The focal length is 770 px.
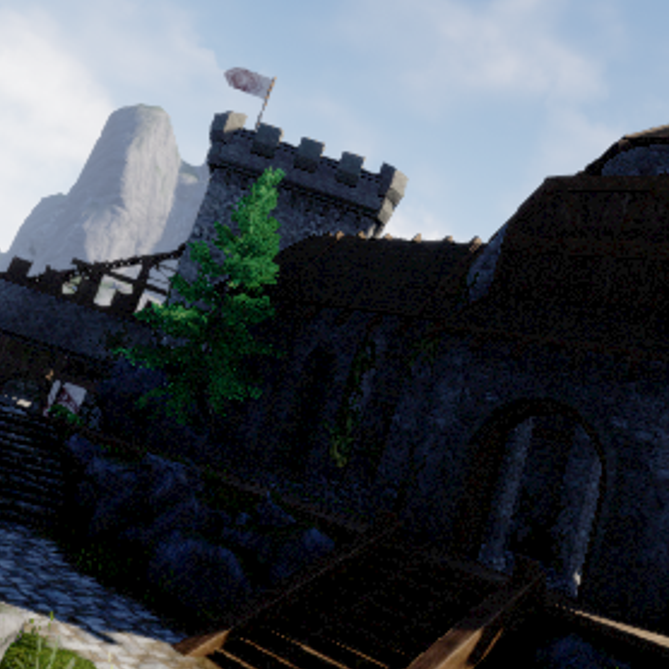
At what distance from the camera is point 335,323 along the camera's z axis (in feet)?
79.2

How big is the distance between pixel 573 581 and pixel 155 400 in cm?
1362

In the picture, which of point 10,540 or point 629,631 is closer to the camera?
point 629,631

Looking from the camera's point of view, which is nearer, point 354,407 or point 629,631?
point 629,631

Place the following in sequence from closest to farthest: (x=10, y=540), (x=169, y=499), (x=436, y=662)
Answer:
1. (x=436, y=662)
2. (x=10, y=540)
3. (x=169, y=499)

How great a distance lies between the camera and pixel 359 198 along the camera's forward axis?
147ft

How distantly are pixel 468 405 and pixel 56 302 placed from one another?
3310 cm

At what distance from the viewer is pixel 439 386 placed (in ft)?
59.4

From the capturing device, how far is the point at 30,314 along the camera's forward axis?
4429 cm

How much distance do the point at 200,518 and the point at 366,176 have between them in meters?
32.4

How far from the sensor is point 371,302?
78.4ft

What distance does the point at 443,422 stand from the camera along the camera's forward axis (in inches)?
697

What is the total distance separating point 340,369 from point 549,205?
29.6ft

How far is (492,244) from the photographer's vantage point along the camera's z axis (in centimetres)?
1844

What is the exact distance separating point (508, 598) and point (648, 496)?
3967mm

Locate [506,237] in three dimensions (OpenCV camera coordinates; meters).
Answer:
(4.20, -2.39, 18.25)

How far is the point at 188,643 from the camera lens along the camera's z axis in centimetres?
1170

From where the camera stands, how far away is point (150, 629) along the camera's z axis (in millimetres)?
12217

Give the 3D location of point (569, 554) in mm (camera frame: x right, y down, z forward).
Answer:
(7128, 6544, 23279)

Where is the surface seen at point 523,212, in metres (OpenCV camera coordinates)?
(4.60, -2.97, 18.17)

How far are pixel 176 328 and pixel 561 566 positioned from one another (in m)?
13.6

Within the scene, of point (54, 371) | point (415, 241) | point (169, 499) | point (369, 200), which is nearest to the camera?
point (169, 499)

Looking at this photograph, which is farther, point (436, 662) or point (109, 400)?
point (109, 400)
